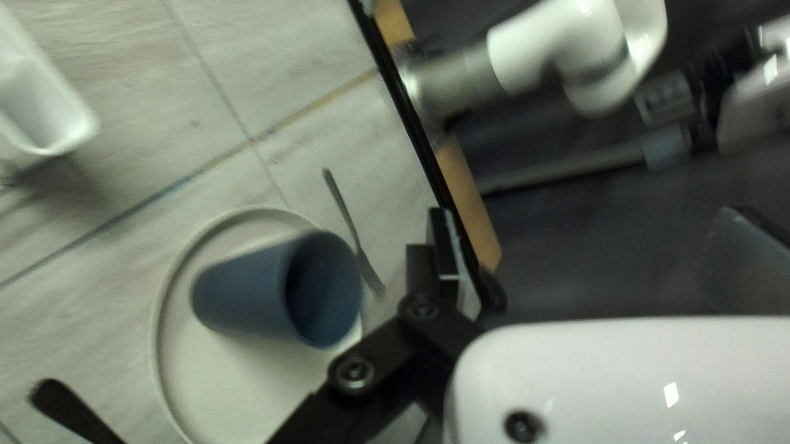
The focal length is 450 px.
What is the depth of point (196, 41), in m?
0.455
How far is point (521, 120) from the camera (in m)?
1.016
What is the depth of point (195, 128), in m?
0.440
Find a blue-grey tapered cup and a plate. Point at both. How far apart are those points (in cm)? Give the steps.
Blue-grey tapered cup: pixel (281, 292), depth ≈ 30.9 cm
Plate: pixel (234, 380), depth ≈ 43.2 cm
Gap in the image plane ≈ 12.9 cm
Depth gap = 43.2 - 30.9 = 12.3 cm
Distance = √(gap in the image plane² + depth gap²) = √(12.9² + 12.3²) = 17.8 cm
